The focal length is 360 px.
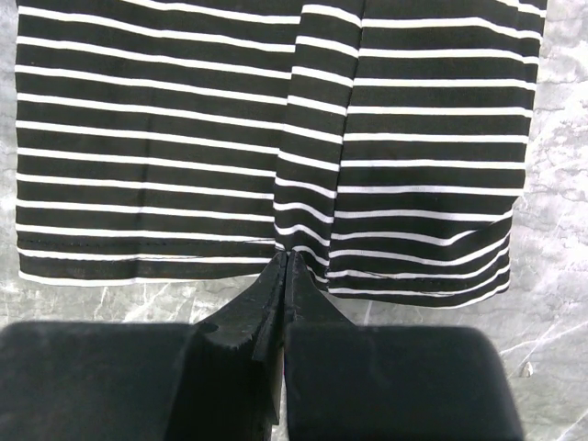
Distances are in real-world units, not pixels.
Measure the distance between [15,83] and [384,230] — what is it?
159 mm

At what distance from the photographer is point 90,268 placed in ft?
0.495

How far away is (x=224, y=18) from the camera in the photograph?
0.138 meters

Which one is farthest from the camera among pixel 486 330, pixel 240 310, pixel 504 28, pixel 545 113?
pixel 486 330

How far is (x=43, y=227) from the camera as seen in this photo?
0.480 feet

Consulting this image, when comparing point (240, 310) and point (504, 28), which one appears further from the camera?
point (504, 28)

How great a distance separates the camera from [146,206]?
14.9cm

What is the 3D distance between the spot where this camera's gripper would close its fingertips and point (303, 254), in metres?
0.008

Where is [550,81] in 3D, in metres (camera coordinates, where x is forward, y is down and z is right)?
(0.153, -0.059, 0.107)

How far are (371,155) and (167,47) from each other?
0.292 feet

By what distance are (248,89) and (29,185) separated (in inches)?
3.77

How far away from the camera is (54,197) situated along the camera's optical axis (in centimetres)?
14.4

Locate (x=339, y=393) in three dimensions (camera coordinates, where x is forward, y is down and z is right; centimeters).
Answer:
(3.0, 1.5, 0.3)

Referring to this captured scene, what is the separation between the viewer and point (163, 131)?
14.4 cm

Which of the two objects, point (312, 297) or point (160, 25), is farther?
point (160, 25)

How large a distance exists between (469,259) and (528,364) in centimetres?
8.5

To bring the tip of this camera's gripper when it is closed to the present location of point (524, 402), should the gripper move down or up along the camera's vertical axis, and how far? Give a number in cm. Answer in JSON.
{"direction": "down", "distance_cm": 7.9}

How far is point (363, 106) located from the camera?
0.134m

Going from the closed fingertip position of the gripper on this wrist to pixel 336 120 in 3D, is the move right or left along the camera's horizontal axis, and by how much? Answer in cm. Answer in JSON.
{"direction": "right", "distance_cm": 1.9}

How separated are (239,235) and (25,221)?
0.087 meters

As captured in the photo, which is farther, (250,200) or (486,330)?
(486,330)

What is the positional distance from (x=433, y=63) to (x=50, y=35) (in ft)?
0.470

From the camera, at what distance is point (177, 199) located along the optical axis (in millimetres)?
150

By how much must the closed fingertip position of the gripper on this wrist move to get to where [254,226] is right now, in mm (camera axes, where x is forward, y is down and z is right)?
(5, -15, -14)

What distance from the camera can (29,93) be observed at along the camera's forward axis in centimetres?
13.8

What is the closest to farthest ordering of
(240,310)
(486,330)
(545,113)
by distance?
(240,310) < (545,113) < (486,330)

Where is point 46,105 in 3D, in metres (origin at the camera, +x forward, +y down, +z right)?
(0.138, -0.044, -0.099)
